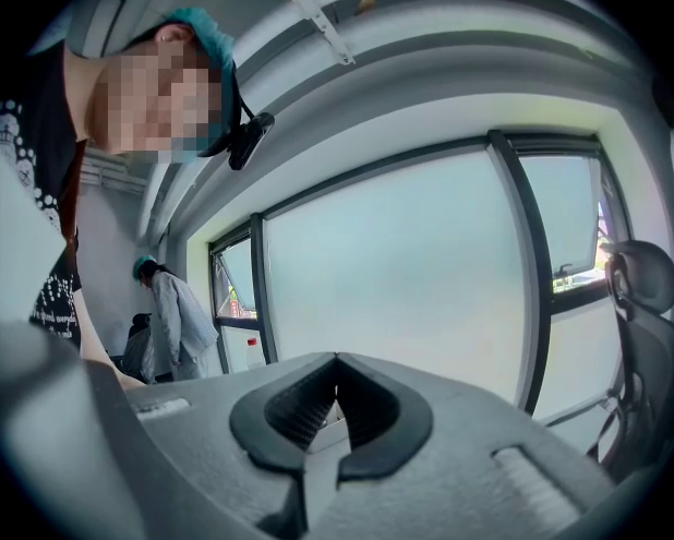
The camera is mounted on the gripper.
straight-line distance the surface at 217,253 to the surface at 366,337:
176.0 cm
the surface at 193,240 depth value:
143.0 cm
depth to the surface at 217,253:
160.9 cm
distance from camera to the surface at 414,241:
79.9 cm
